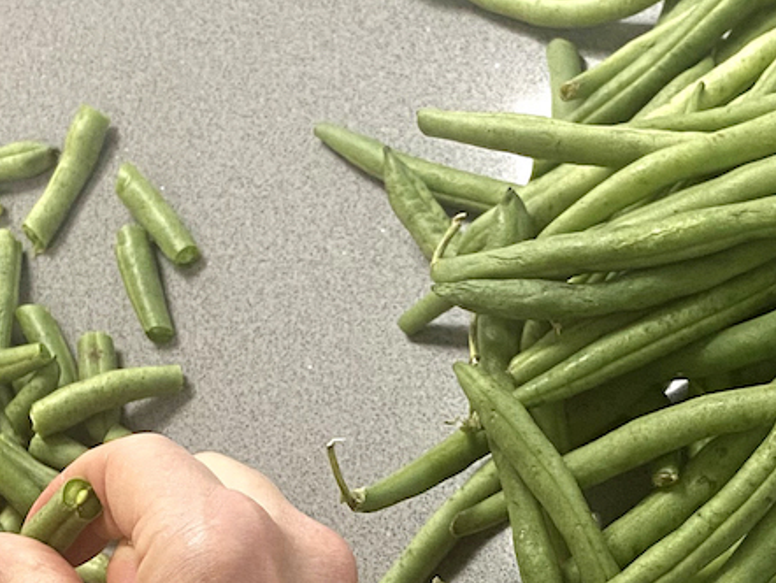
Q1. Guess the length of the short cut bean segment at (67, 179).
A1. About 4.1 cm.

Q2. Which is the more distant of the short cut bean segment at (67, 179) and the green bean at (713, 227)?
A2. The short cut bean segment, I'd say.

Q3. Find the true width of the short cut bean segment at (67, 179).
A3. Best guess: 0.9 cm.

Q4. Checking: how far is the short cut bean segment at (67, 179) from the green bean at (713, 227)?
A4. I'd say 17.9 cm.

